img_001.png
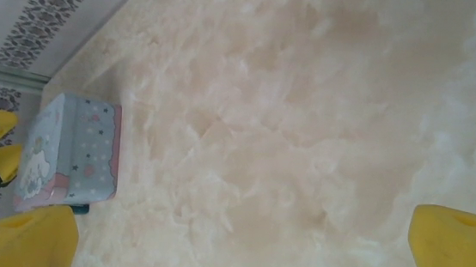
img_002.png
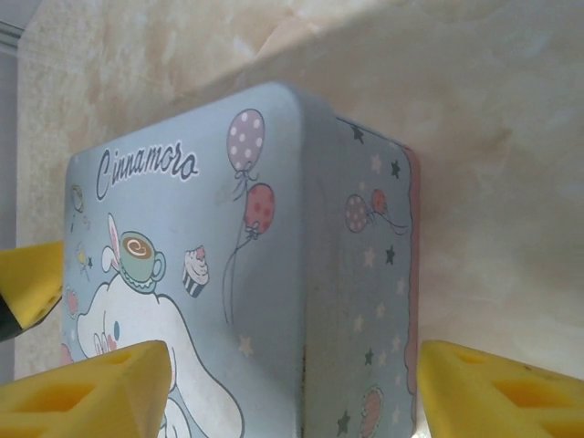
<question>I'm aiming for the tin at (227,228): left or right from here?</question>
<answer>Left</answer>
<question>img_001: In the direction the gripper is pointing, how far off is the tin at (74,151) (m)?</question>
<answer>0.261 metres</answer>
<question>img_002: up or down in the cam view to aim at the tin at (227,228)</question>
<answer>Up</answer>
